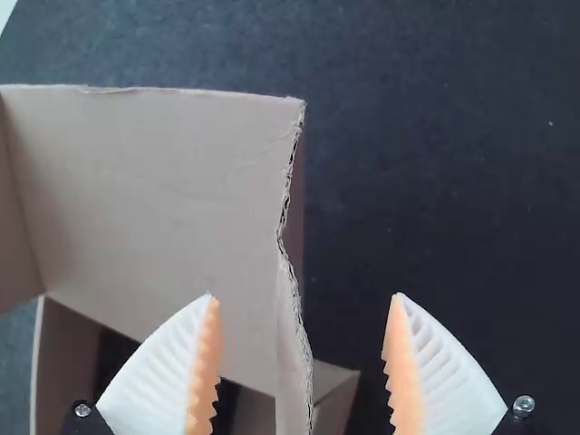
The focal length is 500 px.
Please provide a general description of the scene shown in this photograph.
An open cardboard box with raised flaps occupies the left and centre of the view, resting on a dark surface. Two white gripper fingers with ridged, orange inner faces extend from the bottom edge, positioned on either side of the edge of an upright flap.
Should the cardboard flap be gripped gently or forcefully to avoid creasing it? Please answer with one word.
Gently
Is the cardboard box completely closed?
No, the box is open.
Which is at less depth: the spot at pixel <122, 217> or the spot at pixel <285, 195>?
The spot at pixel <285, 195>
